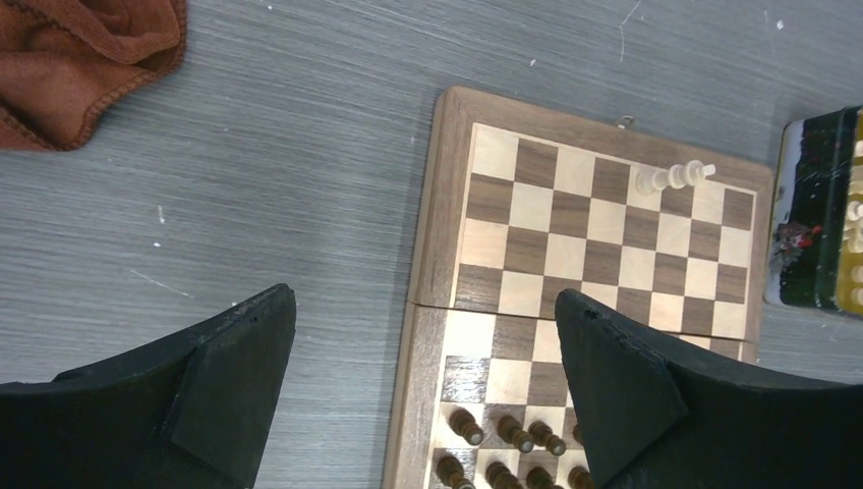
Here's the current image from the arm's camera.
**Question:** how far do the fingers have to go forward to get to the board seen at (540, 224)
[inches] Digits only.
**Answer:** 4.8

**Question:** The gripper needs to line up with the board seen at (540, 224); what side-to-side move does that take? [inches] Digits only. Count left as positive.
**Answer:** -3.0

**Question:** Looking at the image, is the cloth seen at (84, 48) situated on the gripper's left or right?
**Answer:** left

